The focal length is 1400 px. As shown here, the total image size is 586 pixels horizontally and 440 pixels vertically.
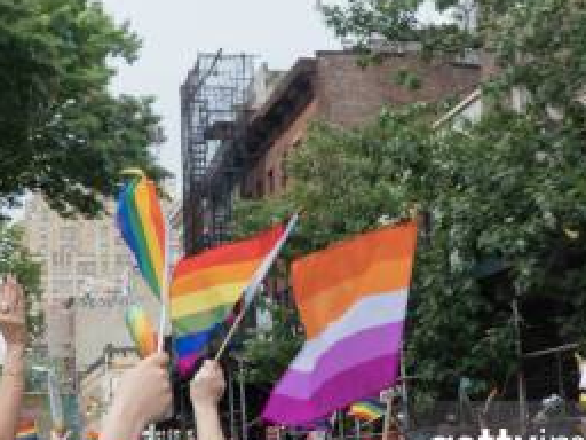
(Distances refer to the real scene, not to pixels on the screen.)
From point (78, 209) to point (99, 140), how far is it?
1494 millimetres

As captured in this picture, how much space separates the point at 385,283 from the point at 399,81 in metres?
14.3

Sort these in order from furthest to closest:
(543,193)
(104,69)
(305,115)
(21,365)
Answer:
(305,115) > (104,69) > (543,193) > (21,365)

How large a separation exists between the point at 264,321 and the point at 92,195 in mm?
13599

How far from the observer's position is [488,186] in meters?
17.1

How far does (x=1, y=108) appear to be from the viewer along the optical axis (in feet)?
73.8

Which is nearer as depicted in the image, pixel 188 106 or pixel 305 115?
pixel 305 115

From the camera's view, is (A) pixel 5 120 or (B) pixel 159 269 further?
(A) pixel 5 120

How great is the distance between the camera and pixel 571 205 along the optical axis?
53.6 ft

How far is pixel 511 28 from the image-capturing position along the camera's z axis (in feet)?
55.2

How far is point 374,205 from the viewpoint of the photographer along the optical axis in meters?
24.0

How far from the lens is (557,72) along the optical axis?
665 inches

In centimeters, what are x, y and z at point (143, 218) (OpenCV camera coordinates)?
(-39, 0, 363)

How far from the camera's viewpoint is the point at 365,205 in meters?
24.7

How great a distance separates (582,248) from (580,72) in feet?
6.81

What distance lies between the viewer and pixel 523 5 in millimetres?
16934

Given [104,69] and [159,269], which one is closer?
[159,269]

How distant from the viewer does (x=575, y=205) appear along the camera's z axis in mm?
16296

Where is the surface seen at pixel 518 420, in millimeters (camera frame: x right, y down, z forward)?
(675, 599, 4162)

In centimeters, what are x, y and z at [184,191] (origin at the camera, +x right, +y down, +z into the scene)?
(-415, -108, 5349)

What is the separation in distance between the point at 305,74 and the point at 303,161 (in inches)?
527

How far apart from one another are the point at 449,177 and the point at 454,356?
7.98 ft

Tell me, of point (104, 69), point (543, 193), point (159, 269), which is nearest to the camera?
point (159, 269)
